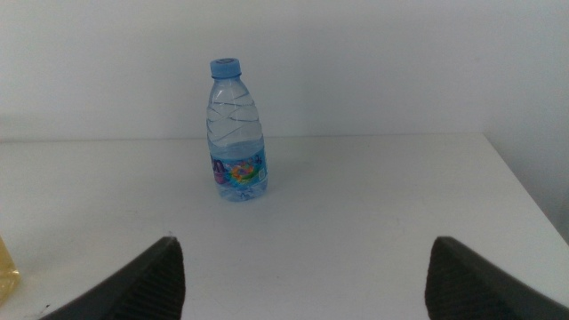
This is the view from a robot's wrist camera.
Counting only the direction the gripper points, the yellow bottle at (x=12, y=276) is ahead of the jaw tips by 214 mm.
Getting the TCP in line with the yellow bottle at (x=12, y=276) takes 261 mm to the left and 160 mm down.
